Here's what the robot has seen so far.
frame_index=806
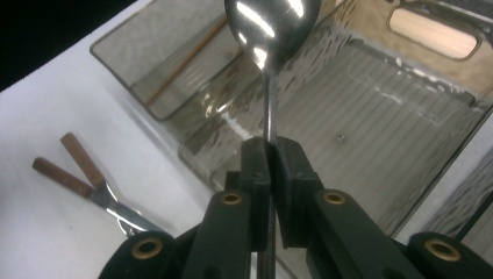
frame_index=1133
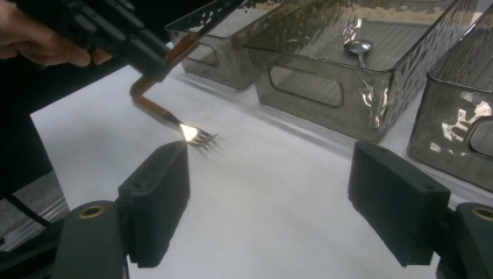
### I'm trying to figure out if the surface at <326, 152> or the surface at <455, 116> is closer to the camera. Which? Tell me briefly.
The surface at <455, 116>, by the look of it.

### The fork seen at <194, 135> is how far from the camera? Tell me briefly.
Around 301 mm.

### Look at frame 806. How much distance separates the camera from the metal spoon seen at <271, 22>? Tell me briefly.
It's roughly 88 mm from the lens.

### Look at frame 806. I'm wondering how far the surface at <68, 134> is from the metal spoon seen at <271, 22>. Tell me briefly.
Approximately 332 mm.

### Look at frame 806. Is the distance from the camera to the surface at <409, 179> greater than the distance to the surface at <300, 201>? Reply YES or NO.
YES

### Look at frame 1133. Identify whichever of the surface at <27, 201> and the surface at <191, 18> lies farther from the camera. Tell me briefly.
The surface at <27, 201> is the farther one.

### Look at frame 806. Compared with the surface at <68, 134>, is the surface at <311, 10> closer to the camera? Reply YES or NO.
YES

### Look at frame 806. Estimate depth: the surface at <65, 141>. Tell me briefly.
Roughly 317 mm.

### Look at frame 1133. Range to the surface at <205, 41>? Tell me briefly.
It's about 326 mm away.

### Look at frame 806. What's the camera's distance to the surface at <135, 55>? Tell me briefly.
The depth is 329 mm.

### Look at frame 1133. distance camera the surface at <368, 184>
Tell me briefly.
Depth: 89 mm.

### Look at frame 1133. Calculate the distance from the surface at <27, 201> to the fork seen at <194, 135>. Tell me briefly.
Best guess: 1380 mm.

